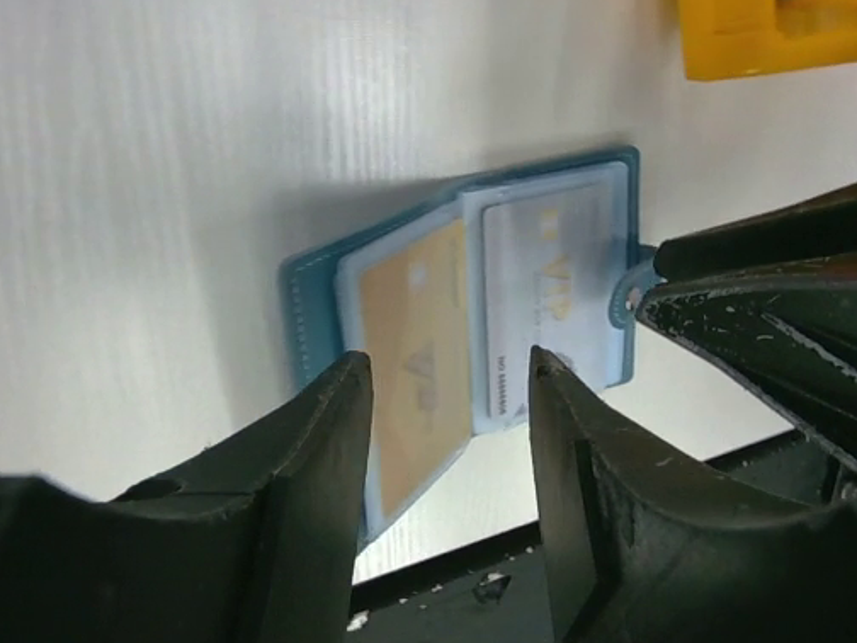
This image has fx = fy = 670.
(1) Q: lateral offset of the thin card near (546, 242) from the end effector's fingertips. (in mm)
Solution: Maybe 35 millimetres to the right.
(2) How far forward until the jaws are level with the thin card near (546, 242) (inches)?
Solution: Approx. 3.4 inches.
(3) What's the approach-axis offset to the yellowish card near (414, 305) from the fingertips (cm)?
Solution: 4.3 centimetres in the pointing direction.
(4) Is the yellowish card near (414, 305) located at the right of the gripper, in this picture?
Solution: Nope
